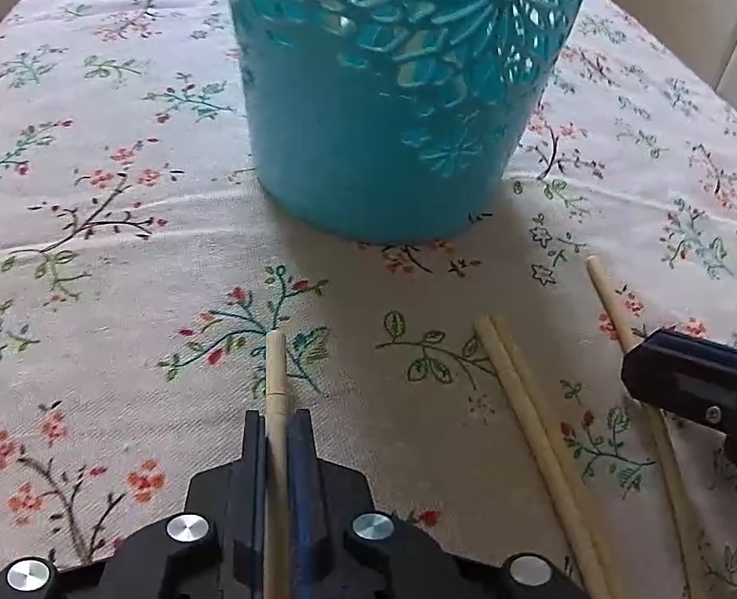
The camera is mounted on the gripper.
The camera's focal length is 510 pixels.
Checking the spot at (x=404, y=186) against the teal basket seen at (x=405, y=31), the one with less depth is the teal basket seen at (x=405, y=31).
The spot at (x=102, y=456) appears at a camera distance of 12.1 centimetres.
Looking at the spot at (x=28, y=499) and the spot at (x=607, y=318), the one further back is the spot at (x=607, y=318).
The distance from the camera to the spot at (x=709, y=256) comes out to 20.6 centimetres.
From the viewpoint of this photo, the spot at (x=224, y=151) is 19.7 centimetres away.
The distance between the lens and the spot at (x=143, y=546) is 6.6 centimetres.
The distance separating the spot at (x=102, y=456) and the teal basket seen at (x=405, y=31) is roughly 13.4 centimetres.
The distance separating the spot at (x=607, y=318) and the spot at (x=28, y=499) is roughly 19.7 centimetres.
